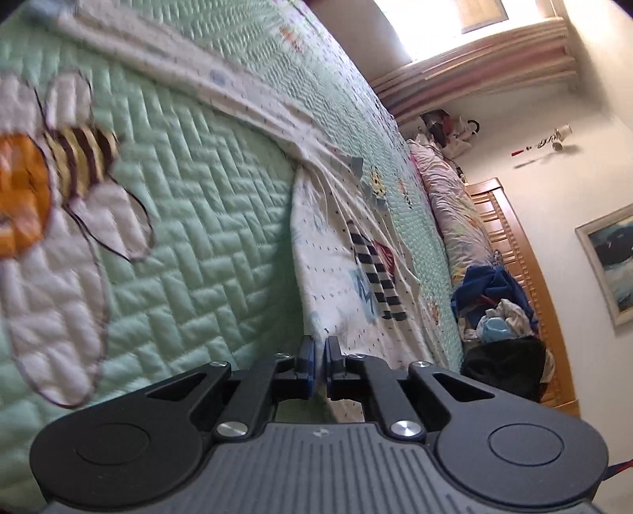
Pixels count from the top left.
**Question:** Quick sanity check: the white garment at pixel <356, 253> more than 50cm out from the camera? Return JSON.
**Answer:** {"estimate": false}

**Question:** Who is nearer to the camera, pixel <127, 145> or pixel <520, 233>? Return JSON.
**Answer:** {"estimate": "pixel <127, 145>"}

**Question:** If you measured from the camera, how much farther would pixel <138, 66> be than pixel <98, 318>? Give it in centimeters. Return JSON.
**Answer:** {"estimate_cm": 5}

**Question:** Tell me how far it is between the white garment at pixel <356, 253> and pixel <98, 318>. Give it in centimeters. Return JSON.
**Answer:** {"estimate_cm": 30}

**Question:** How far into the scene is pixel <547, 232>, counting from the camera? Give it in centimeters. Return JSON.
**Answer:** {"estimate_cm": 155}

